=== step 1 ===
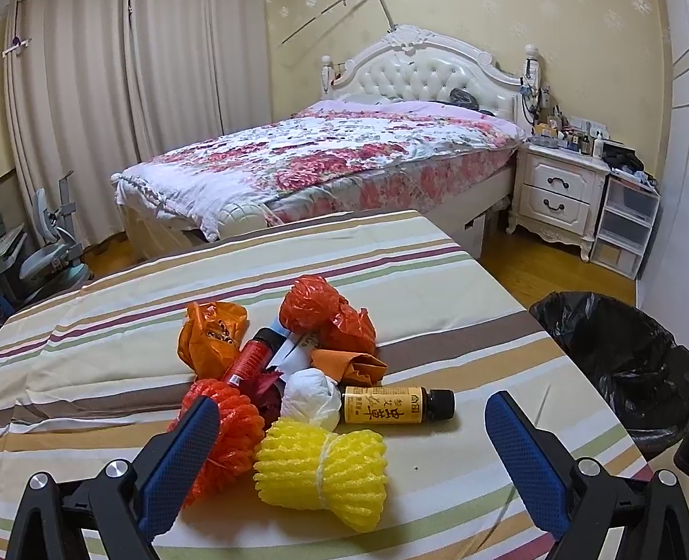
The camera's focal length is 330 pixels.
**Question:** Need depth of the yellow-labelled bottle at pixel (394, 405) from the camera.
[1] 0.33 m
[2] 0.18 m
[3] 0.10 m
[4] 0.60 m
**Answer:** 2

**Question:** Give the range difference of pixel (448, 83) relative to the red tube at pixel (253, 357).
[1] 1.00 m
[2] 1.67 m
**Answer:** 2

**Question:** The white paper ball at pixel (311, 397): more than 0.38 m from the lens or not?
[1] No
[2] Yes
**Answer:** 1

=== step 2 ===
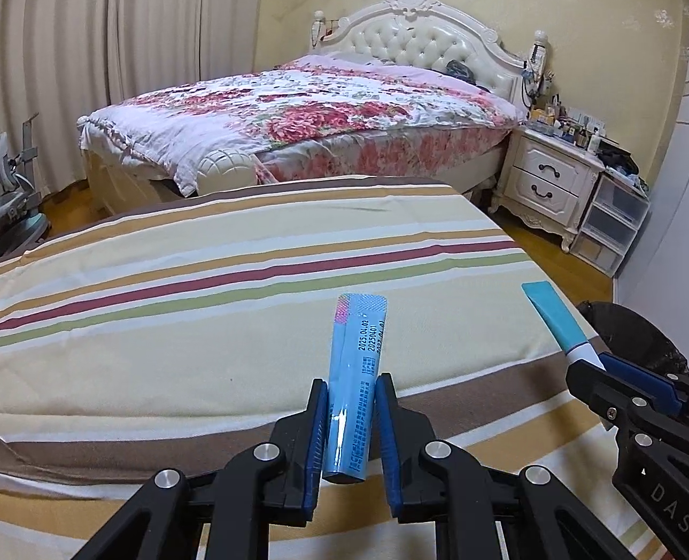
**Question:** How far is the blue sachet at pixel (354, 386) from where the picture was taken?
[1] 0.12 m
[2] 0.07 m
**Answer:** 1

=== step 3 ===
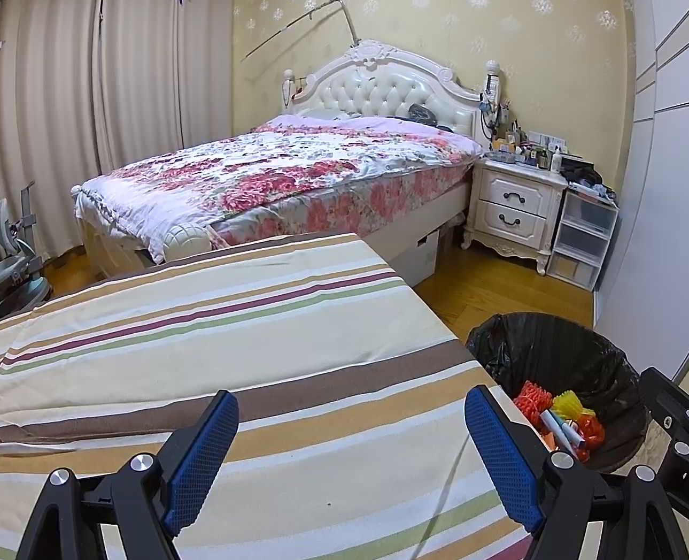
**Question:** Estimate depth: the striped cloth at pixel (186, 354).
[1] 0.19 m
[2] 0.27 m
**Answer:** 2

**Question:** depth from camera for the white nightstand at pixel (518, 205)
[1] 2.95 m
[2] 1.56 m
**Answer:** 2

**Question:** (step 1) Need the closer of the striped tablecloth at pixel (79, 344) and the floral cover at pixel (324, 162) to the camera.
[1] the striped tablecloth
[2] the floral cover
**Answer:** 1

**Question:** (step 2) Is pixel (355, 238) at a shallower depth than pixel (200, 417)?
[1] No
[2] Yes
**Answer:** 1

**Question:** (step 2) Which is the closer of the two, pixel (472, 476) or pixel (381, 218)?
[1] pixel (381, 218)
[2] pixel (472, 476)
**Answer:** 2

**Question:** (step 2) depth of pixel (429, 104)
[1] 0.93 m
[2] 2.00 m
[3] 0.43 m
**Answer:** 1

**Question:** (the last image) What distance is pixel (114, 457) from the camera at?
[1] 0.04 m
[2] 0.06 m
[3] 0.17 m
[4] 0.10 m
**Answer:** 3

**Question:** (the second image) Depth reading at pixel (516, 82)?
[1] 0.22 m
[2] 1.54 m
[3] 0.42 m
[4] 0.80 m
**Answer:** 2

